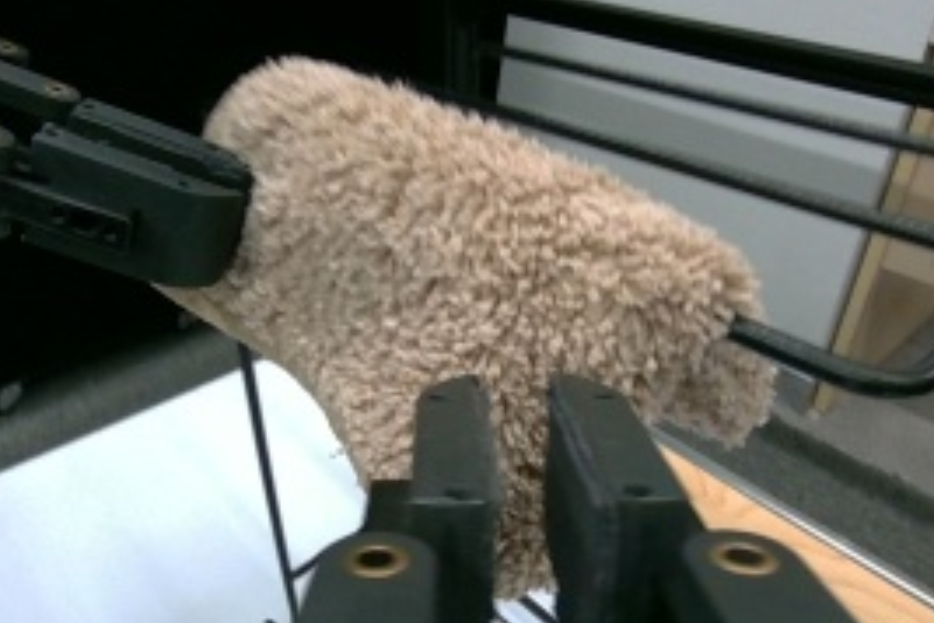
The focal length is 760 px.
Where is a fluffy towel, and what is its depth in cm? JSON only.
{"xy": [453, 257], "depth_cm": 15.3}
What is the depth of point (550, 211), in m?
0.15
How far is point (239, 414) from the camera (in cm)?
51.4
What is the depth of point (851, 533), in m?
1.23
